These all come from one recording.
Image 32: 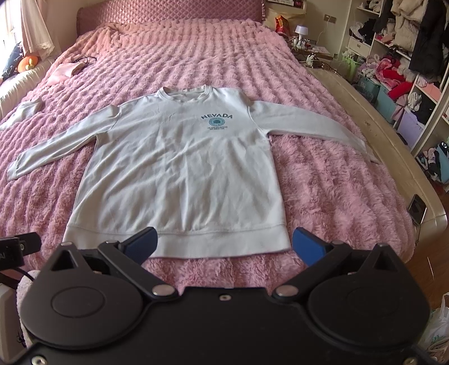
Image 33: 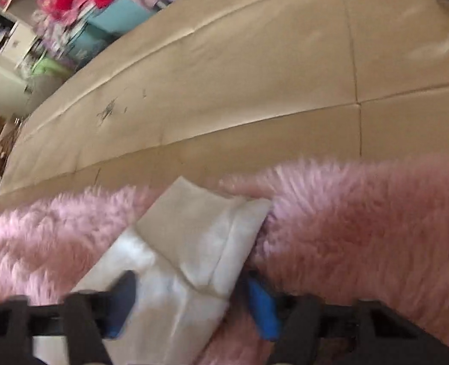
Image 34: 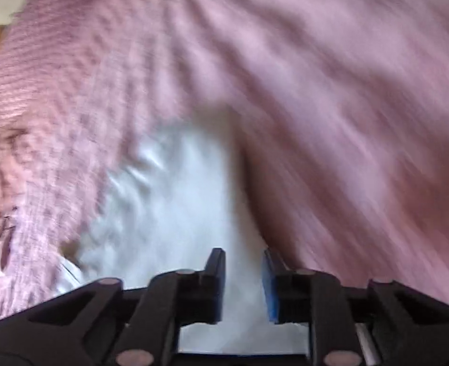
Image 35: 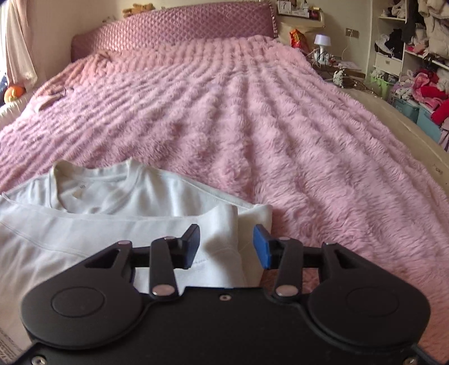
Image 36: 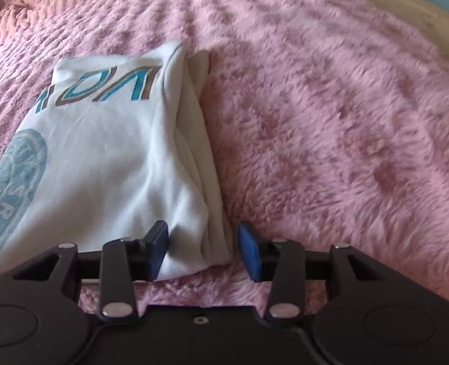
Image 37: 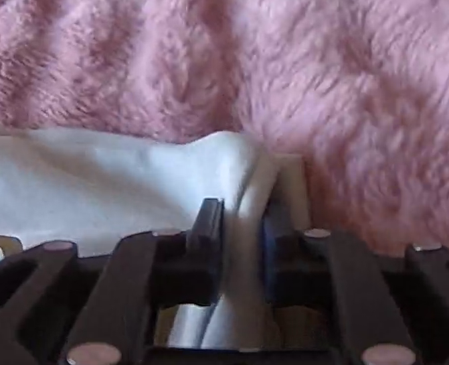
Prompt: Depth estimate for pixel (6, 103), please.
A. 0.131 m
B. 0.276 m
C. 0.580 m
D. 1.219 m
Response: B.

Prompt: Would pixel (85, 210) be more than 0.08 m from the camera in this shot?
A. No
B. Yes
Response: B.

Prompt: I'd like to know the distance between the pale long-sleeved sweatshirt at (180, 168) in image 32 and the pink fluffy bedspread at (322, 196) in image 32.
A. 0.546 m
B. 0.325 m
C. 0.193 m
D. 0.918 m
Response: B.

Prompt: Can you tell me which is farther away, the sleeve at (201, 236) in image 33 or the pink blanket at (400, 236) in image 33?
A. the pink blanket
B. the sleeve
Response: B.

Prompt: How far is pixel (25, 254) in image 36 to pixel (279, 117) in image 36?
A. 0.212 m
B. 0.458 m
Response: A.

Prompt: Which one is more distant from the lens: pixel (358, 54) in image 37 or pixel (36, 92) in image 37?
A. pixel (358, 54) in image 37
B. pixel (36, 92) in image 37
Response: B.

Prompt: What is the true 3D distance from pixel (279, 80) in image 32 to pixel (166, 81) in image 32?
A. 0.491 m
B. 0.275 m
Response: A.

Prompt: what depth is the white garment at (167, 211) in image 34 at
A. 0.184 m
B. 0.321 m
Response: B.

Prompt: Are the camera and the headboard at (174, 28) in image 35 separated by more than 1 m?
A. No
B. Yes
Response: B.

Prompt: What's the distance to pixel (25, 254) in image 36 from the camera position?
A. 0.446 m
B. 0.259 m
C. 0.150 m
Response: C.

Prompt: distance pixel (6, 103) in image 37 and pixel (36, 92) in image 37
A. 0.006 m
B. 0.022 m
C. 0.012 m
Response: B.

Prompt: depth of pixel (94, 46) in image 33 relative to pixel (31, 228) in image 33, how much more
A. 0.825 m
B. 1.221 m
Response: B.

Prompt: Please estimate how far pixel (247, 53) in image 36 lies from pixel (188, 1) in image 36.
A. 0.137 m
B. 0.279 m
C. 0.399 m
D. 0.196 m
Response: C.

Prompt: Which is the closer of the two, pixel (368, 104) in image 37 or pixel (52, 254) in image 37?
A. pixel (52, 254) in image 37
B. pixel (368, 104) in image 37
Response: A.

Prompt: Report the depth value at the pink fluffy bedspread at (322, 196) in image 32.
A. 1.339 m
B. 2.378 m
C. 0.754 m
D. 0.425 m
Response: D.

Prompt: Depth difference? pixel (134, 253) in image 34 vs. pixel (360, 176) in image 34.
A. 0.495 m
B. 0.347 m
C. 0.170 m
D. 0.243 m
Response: C.

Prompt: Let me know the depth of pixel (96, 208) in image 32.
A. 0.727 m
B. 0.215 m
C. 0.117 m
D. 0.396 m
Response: D.

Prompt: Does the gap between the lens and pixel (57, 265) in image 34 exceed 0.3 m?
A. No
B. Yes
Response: B.

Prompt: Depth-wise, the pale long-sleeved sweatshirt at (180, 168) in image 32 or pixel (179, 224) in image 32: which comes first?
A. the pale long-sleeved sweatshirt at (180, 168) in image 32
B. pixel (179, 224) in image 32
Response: B.

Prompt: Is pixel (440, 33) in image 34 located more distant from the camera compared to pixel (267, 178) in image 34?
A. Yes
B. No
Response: B.

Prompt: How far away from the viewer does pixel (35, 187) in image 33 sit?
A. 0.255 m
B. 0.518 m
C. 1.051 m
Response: B.

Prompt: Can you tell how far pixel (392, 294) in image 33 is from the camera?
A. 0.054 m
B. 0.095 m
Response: B.

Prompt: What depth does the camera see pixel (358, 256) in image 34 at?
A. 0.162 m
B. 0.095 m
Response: A.

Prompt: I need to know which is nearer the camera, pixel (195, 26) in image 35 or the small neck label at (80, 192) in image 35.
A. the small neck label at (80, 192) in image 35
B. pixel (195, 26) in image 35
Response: A.

